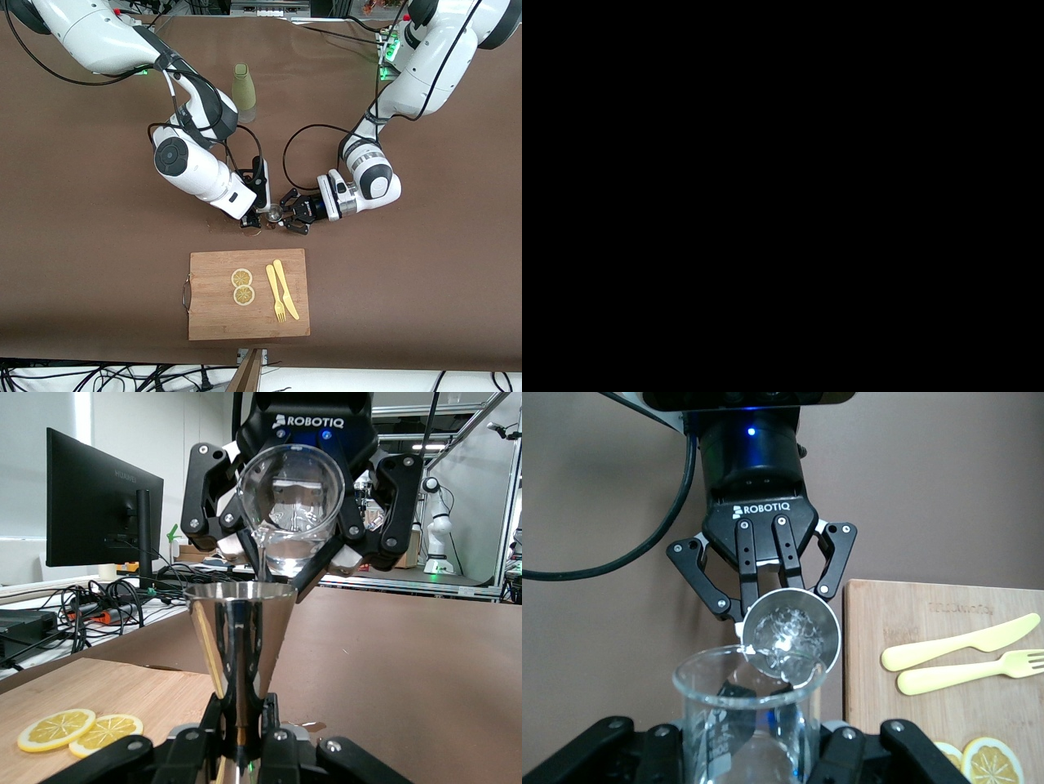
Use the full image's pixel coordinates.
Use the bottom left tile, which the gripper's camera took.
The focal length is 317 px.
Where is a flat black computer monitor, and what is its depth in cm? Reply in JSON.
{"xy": [101, 502], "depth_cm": 89.2}
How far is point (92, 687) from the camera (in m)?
0.366
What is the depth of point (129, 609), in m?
0.735
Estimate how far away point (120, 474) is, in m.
0.968
